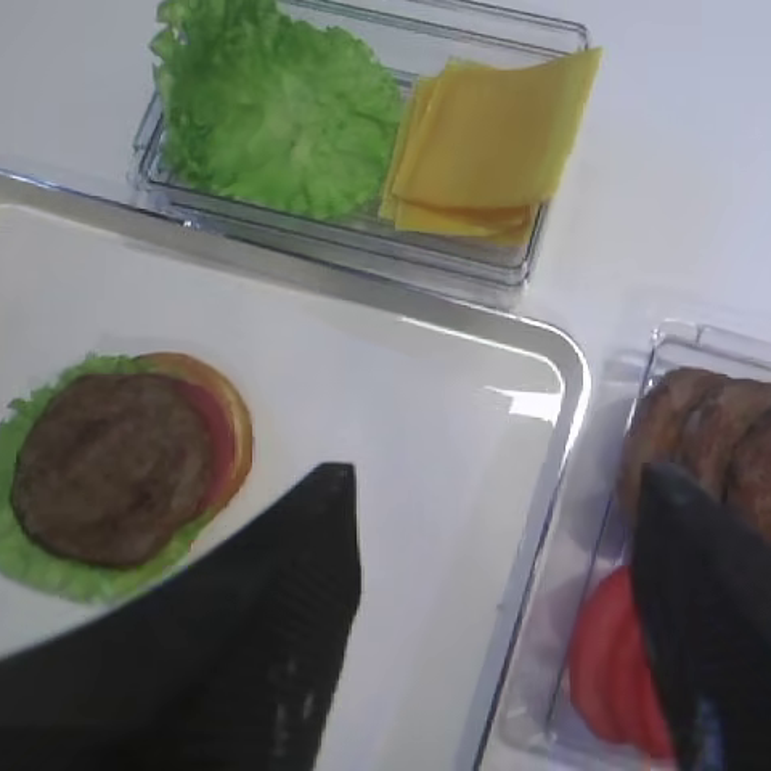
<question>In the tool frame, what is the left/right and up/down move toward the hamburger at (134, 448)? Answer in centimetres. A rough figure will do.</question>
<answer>Left 17 cm, down 10 cm.</answer>
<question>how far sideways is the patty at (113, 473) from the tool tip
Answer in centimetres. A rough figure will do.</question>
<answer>Left 18 cm.</answer>
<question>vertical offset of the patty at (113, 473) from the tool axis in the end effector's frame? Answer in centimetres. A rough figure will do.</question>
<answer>Down 11 cm.</answer>
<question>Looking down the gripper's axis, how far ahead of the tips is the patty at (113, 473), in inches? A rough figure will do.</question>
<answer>Approximately 8 in.</answer>
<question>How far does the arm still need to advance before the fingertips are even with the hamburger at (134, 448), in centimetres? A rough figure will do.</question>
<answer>Approximately 22 cm.</answer>
